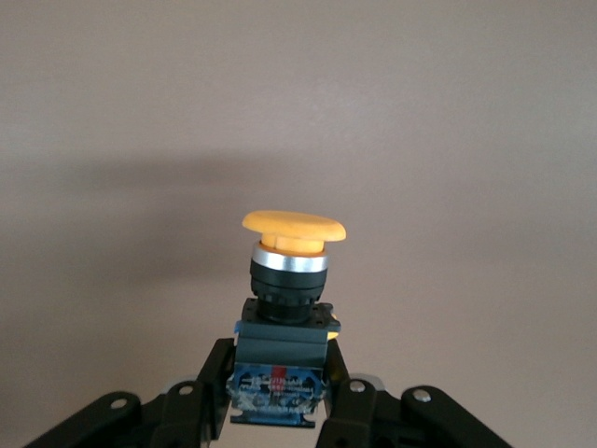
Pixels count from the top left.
Q1. Which would the camera see as farther away: the button at (284,314) or the spot at pixel (543,47)? Answer in JSON.
A1. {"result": "spot at pixel (543,47)"}

Q2. How far is the spot at pixel (99,287) from me, looking through this camera? Report lengths in millimetres. Answer in JSON.
A2. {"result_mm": 366}

Q3. At what distance from the camera does the spot at pixel (456,219) appear? Report lengths in millimetres. Answer in JSON.
A3. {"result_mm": 383}

Q4. Which is closer to the camera if you compare the spot at pixel (338,350) and the spot at pixel (371,143)? Answer in JSON.
A4. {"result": "spot at pixel (338,350)"}

Q5. What's the range from the camera to the spot at pixel (196,258)? Report lengths in millimetres. Answer in JSON.
A5. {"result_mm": 368}

